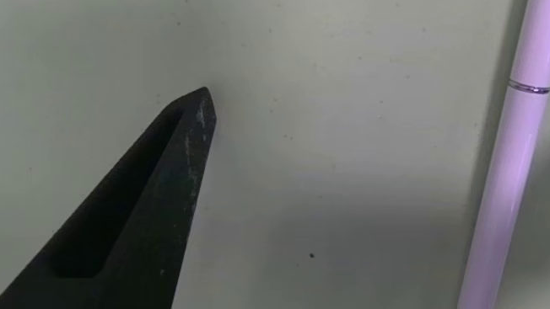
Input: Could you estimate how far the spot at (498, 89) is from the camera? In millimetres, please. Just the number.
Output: 117
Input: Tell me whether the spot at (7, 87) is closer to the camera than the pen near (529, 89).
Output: no
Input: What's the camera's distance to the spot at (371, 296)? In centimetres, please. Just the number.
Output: 14.3
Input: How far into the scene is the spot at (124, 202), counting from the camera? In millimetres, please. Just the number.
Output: 95
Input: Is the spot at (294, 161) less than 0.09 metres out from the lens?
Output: no
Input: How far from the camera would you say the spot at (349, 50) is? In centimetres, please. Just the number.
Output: 12.1
